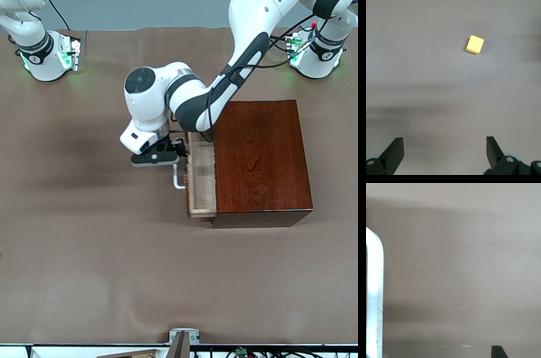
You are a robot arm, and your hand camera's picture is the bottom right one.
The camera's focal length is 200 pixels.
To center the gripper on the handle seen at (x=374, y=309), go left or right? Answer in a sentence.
In the photo, the handle seen at (x=374, y=309) is found to the left of the gripper.
